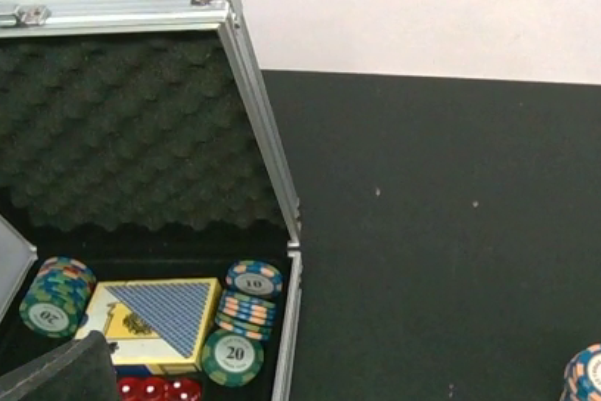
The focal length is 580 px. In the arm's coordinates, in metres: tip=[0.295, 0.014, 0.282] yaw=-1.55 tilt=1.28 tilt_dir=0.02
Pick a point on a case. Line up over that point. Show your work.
Case: at (99, 123)
Going straight down, the gripper lands: below the image
Offset right in the image ≈ -0.167 m
Offset up in the image ≈ 0.219 m
Image right, in the arm's axes = (cos(yaw), sin(yaw)) = (cos(-1.55), sin(-1.55)) = (0.021, -1.000)
Image up, in the arm's axes = (-sin(yaw), cos(yaw)) = (1.000, 0.021)
Move = offset right · image right + offset up · image up = -0.167 · (0.021, -1.000) + 0.219 · (1.000, 0.021) = (0.215, 0.172) m
Goal = tip + move = (0.295, 0.014) + (0.215, 0.172) = (0.510, 0.186) m
Length of the move = √(0.215² + 0.172²) = 0.275 m
Lined up to begin with (within 0.02 m)? 0.275 ≥ 0.02, so no
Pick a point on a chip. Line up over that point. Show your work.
Chip: at (233, 358)
Going straight down, the gripper lands: below the image
Offset right in the image ≈ -0.102 m
Offset up in the image ≈ 0.147 m
Image right, in the arm's axes = (cos(yaw), sin(yaw)) = (cos(-1.55), sin(-1.55)) = (0.021, -1.000)
Image up, in the arm's axes = (-sin(yaw), cos(yaw)) = (1.000, 0.021)
Move = offset right · image right + offset up · image up = -0.102 · (0.021, -1.000) + 0.147 · (1.000, 0.021) = (0.145, 0.105) m
Goal = tip + move = (0.295, 0.014) + (0.145, 0.105) = (0.440, 0.119) m
Length of the move = √(0.145² + 0.105²) = 0.179 m
Lined up to begin with (within 0.02 m)? 0.179 ≥ 0.02, so no
